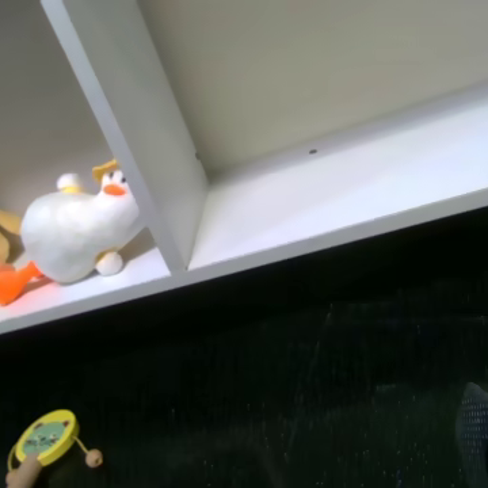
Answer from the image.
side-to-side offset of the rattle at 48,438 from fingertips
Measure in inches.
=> left: 4.7 in
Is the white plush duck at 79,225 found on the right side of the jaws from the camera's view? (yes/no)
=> no
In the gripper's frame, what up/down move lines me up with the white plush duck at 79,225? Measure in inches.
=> down: 2.9 in
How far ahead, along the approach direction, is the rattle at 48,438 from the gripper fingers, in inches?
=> 6.2 in
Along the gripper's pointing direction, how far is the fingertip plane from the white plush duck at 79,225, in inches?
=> 9.6 in
